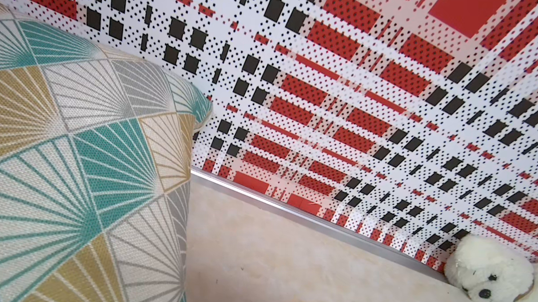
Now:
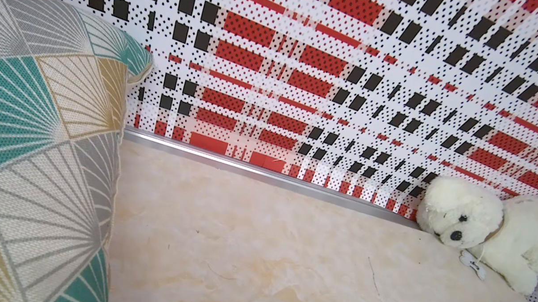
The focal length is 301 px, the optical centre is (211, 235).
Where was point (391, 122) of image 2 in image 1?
[427, 180]
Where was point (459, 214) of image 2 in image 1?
[488, 273]
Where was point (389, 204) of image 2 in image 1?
[418, 254]
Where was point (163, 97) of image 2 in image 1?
[215, 139]
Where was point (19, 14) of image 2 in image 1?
[124, 79]
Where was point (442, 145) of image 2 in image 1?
[475, 205]
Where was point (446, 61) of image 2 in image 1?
[485, 132]
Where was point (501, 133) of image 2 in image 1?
[534, 200]
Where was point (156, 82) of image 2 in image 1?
[211, 126]
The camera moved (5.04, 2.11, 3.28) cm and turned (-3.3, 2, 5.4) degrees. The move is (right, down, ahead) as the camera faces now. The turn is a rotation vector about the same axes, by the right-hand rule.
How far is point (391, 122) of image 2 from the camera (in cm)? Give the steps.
In image 1: (427, 180)
Lens distortion: small, but non-square pixels can throw off triangulation
Depth ~ 50.3 cm
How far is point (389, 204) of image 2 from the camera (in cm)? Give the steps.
In image 1: (418, 254)
Lens distortion: small
Corrected for the turn = (418, 254) rotated by (3.3, -2, -5.4) degrees = (403, 218)
Shift in x = 403 - 389 = 14 px
Pixels from centre = 403 - 211 = 192 px
Depth = (focal length * move right - pixels from centre * move ahead) / shift = (301 * 5.04 - 192 * 3.28) / 14 = (1517.04 - 629.76) / 14 = 887.28 / 14 = 63.4 cm
